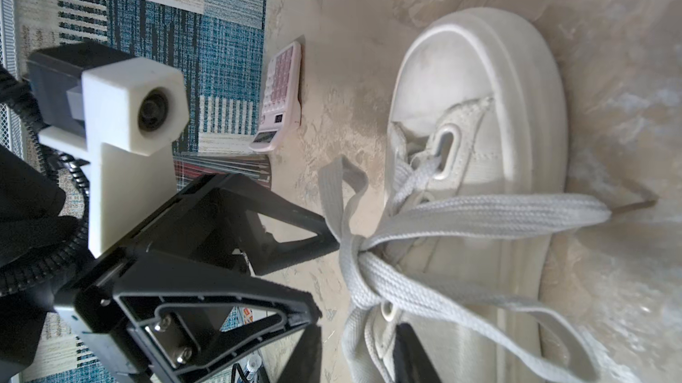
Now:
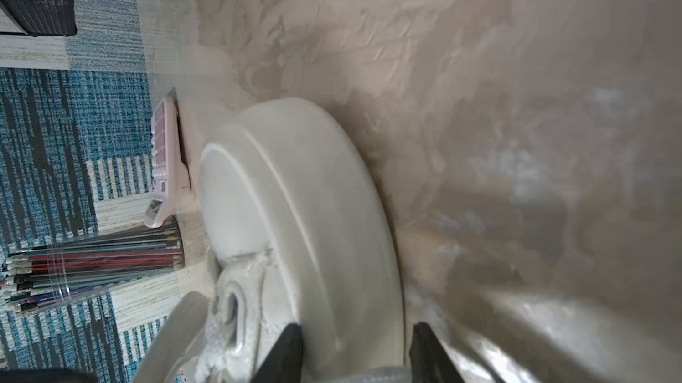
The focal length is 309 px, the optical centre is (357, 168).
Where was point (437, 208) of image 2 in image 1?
[626, 92]
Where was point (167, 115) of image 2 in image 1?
[295, 58]
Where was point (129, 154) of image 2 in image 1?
[233, 97]
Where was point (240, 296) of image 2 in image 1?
[457, 132]
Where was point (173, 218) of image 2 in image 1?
[267, 156]
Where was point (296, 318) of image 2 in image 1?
[505, 149]
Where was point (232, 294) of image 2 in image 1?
[447, 132]
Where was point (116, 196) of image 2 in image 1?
[216, 131]
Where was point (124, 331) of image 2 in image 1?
hidden
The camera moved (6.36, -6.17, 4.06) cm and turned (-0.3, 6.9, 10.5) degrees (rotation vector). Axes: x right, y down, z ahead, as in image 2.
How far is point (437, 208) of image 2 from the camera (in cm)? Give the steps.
Same point in image 1: (626, 92)
Lens distortion: small
Corrected for the turn = (626, 92) rotated by (0.3, -6.9, -10.5) degrees = (551, 56)
Shift in y = 56 − 208 = -152 px
Pixels from centre = 56 − 168 = -112 px
Depth = (focal length × move down − pixels from centre × move ahead) ÷ shift = (309 × (-6.17) − (-112) × 4.06) ÷ (-152) = (-1906.53 − (-454.72)) ÷ (-152) = -1451.81 ÷ (-152) = 9.6 cm
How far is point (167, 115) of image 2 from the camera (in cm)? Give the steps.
Same point in image 1: (295, 58)
Lens distortion: small
Corrected for the turn = (295, 58) rotated by (0.3, -6.9, -10.5) degrees = (235, 69)
Shift in x = 235 − 167 = 68 px
Pixels from centre = 235 − 357 = -122 px
Depth = (focal length × move right − pixels from centre × move ahead) ÷ shift = (309 × 6.36 − (-122) × 4.06) ÷ 68 = (1965.24 − (-495.32)) ÷ 68 = 2460.56 ÷ 68 = 36.2 cm
